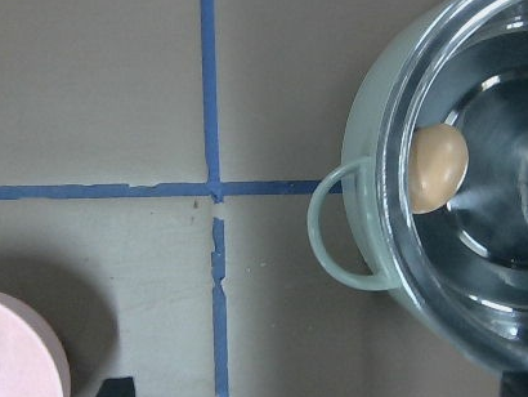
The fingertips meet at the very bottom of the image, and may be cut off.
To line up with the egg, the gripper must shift right.
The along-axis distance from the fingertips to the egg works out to 204 mm.
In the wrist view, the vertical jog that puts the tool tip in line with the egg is 40 mm up.
